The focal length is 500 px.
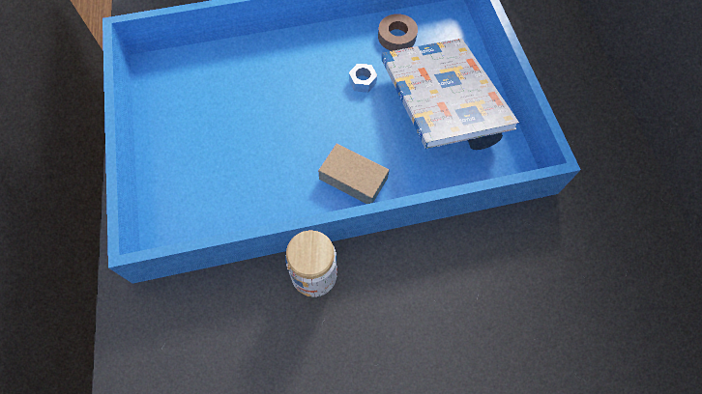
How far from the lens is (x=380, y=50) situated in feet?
2.67

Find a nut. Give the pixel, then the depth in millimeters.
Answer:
(363, 71), 783 millimeters

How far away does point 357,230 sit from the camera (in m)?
0.66

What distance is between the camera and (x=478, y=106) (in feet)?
2.25

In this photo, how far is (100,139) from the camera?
1353 millimetres

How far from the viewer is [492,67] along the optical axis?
80.3 cm

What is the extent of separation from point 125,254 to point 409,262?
0.36 metres

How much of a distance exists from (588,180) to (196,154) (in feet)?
1.88

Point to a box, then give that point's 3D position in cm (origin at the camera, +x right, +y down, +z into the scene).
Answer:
(353, 174), at (0.3, -3.2, 68.7)

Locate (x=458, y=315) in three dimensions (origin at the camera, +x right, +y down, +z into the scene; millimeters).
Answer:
(138, 152, 643)

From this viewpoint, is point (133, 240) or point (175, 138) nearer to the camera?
point (133, 240)

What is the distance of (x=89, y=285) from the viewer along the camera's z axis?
3.858 ft

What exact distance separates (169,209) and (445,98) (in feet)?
1.37

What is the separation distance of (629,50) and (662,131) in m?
0.14

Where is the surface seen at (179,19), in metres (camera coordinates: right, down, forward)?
(-0.267, -0.276, 0.761)

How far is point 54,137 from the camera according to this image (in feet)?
3.62

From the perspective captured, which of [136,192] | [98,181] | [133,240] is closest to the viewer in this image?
[133,240]

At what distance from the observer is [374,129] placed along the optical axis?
75.1 cm

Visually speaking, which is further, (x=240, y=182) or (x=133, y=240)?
(x=240, y=182)
